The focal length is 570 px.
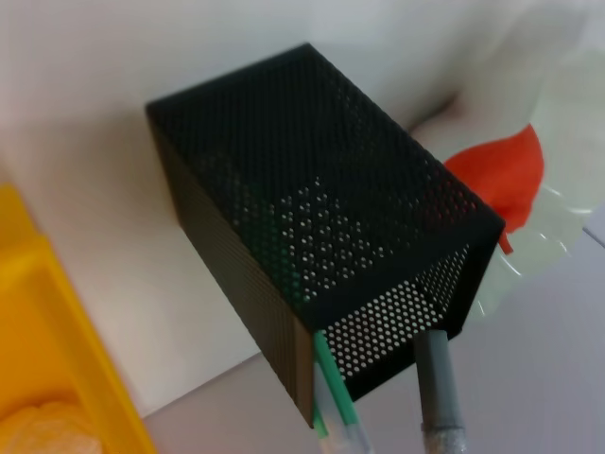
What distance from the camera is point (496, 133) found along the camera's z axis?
0.816ft

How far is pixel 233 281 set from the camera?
0.21 m

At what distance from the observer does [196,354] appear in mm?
349

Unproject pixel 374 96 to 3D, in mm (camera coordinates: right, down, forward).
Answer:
(32, -63, 274)

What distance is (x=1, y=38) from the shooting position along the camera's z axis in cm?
16.3

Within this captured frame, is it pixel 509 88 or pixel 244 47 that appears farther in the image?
pixel 509 88

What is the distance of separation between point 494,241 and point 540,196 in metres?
0.25

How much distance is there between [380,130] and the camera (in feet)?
0.64

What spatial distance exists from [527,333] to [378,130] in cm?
27.9

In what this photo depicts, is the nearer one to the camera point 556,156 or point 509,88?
point 509,88

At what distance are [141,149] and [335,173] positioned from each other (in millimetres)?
81

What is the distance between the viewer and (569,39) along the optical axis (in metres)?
0.34

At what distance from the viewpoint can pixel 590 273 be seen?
449 millimetres

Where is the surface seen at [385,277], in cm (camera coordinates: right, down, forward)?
(2.1, 1.4, 16.0)

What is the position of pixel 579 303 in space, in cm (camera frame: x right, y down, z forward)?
(20.2, 5.6, 43.2)

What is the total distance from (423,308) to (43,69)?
16.0 cm

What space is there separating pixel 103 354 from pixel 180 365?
21.0 cm

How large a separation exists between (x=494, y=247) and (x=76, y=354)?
0.13m

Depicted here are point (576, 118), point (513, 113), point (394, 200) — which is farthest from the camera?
point (576, 118)

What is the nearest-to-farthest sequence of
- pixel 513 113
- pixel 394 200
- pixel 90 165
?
pixel 394 200 < pixel 90 165 < pixel 513 113

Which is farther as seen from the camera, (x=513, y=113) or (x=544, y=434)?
(x=544, y=434)

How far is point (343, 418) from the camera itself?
194 millimetres

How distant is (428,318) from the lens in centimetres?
22.9
